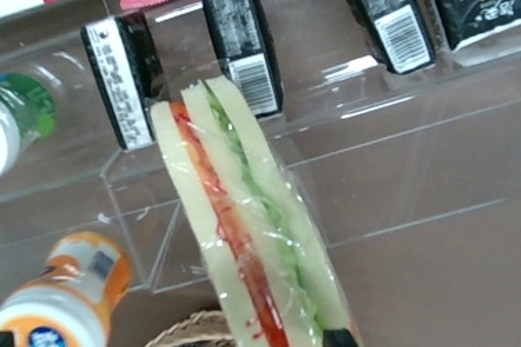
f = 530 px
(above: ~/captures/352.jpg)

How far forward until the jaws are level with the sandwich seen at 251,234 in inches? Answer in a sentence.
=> Counting only the direction the gripper points, the sandwich seen at 251,234 is ahead of the jaw tips by 3.2 inches.
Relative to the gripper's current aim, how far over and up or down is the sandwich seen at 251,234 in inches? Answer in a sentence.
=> The end effector points straight at the sandwich seen at 251,234 after shifting 1.1 inches to the right and 0.3 inches up.
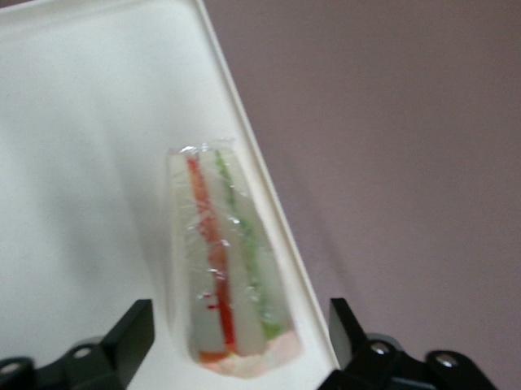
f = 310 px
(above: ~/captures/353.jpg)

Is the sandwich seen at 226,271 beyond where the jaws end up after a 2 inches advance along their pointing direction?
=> no
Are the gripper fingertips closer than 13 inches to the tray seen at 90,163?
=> yes
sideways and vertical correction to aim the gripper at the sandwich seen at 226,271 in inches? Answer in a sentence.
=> Getting the TCP in line with the sandwich seen at 226,271 takes 0.5 inches to the left and 0.1 inches up.
